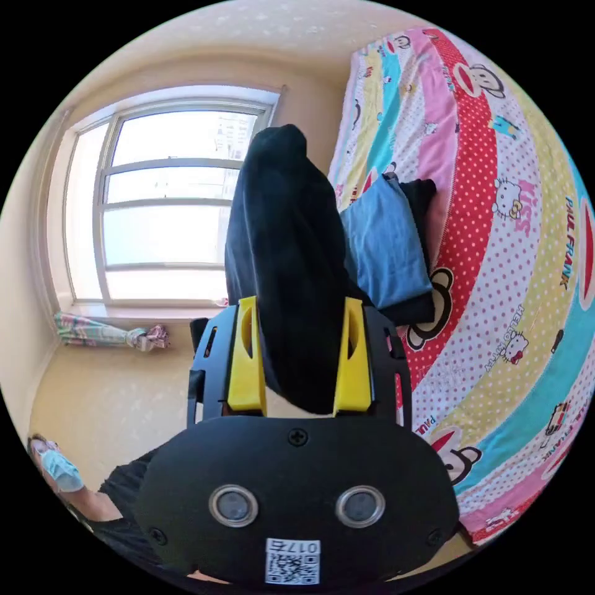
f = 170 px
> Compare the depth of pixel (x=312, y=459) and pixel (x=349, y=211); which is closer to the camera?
pixel (x=312, y=459)
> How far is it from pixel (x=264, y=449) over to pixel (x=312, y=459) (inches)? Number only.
0.6
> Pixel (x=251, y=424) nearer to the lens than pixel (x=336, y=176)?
Yes.
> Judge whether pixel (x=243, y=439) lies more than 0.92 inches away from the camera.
Yes.
